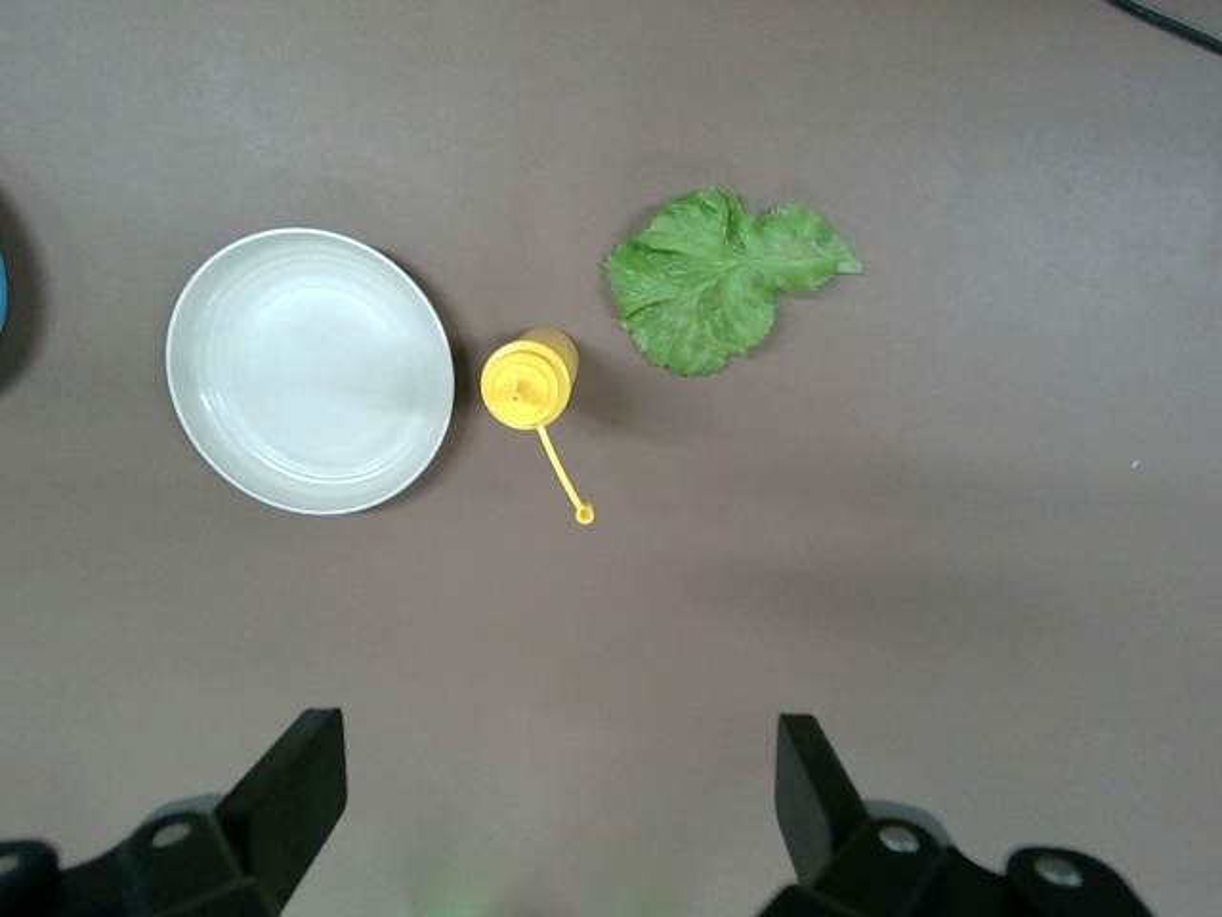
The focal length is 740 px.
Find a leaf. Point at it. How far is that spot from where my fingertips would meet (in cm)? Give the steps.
Where the fingertips would meet: at (567, 731), depth: about 16.4 cm
Leaf: at (697, 281), depth: about 50.7 cm
Forward = object depth - fingertip depth = 50.7 - 16.4 = 34.3 cm
Right of the fingertips: about 6.7 cm
Down from the fingertips: about -18.3 cm
Total distance = sqrt(forward^2 + right^2 + down^2) = sqrt(34.3^2 + 6.7^2 + (-18.3)^2) = 39.4 cm
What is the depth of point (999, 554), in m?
0.564
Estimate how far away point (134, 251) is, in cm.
50.9
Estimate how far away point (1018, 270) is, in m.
0.513
